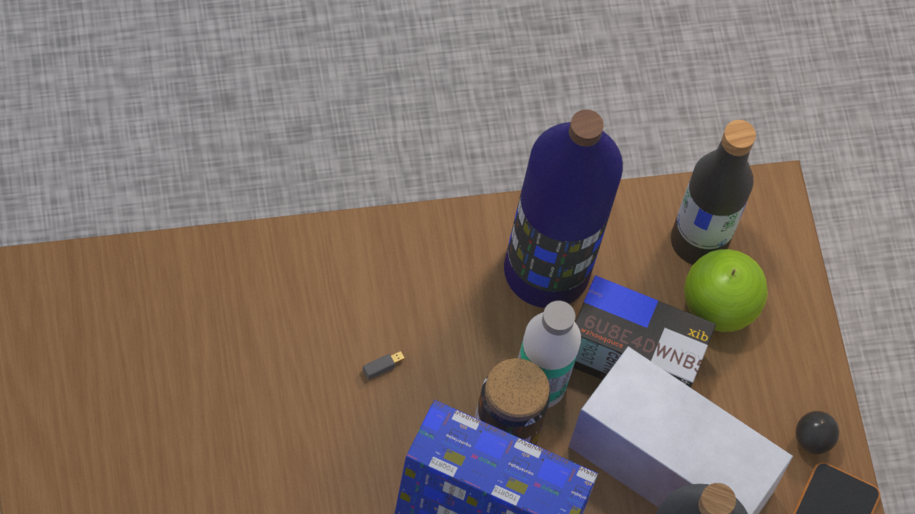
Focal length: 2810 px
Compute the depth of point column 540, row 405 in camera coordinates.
264 cm

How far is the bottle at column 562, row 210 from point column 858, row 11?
121 cm

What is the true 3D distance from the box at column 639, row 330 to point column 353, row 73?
98 cm

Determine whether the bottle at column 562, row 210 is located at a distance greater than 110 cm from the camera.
Yes

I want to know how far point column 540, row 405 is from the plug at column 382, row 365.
20 cm

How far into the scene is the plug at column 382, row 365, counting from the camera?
276 cm

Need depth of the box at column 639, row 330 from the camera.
273 cm

